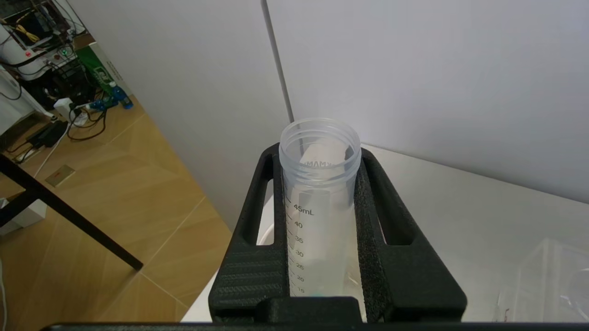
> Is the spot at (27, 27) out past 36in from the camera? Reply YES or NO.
YES
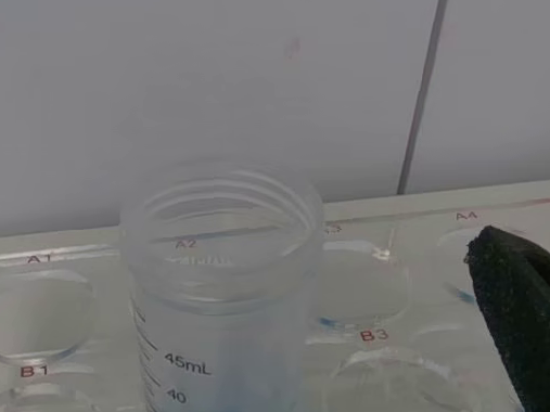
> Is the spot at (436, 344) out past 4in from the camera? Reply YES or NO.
YES
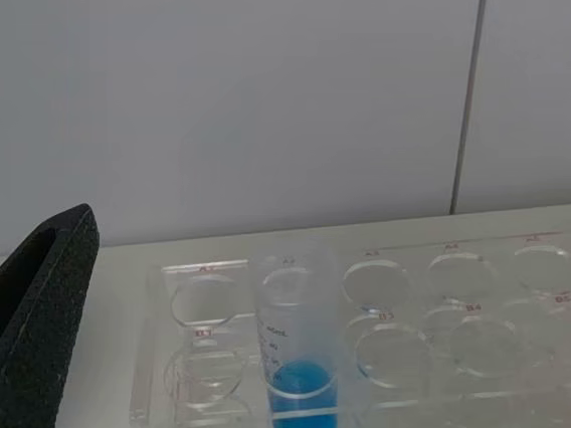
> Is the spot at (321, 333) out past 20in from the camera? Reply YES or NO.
NO
